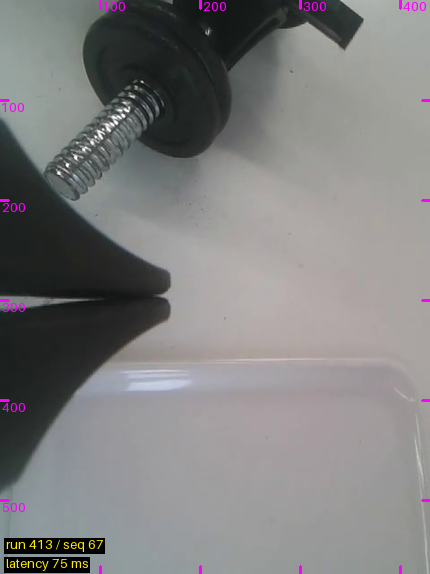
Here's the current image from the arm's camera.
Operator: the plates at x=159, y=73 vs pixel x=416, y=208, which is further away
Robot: pixel x=416, y=208
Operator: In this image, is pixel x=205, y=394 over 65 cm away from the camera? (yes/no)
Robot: no
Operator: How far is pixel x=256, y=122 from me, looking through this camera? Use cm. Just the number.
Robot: 35.8
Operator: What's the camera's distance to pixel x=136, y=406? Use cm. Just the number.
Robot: 27.7
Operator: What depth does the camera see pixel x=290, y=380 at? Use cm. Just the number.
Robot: 31.8
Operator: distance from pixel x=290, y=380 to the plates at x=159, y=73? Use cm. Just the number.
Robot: 21.4
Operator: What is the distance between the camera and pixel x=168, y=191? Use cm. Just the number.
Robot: 31.8
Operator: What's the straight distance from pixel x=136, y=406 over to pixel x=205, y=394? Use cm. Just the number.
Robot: 4.5
